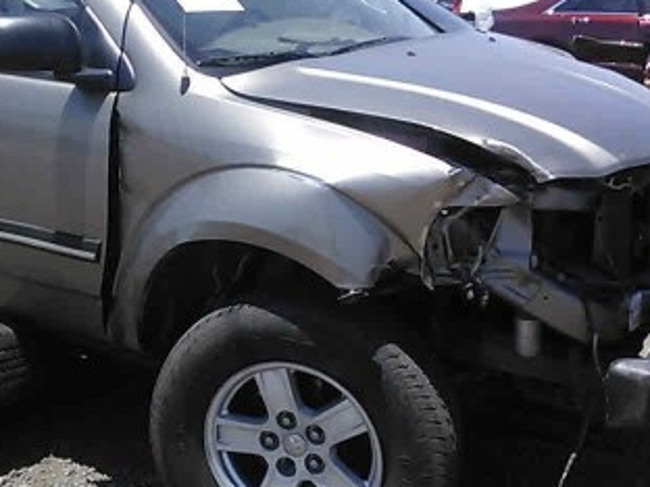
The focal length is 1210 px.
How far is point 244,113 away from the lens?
3.44 metres

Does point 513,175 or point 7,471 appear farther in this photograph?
point 7,471

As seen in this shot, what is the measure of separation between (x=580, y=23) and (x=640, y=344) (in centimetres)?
1166

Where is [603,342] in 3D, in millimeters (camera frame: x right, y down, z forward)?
(732, 263, 3286)

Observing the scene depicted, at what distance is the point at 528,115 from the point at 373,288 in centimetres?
65

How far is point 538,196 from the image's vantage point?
10.5 feet

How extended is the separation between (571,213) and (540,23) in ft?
39.3

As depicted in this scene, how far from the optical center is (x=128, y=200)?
3639 millimetres

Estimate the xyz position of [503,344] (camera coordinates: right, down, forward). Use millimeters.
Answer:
(474, 271, 3301)

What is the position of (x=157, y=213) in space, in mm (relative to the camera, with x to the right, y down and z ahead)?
(-498, -90, 3561)

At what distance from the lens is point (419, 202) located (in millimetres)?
3136

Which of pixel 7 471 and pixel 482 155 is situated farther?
pixel 7 471

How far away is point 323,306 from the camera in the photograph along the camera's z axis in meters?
3.31

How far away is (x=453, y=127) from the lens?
324 cm

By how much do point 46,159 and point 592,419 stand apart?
1817 mm

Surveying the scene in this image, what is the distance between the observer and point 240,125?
3425 mm

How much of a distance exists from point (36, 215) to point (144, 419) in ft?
3.64

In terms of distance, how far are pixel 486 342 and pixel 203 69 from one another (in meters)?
1.15

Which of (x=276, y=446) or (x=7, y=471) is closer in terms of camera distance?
(x=276, y=446)

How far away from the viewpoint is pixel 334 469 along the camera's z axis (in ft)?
11.1

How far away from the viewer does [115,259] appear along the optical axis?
3.70 metres
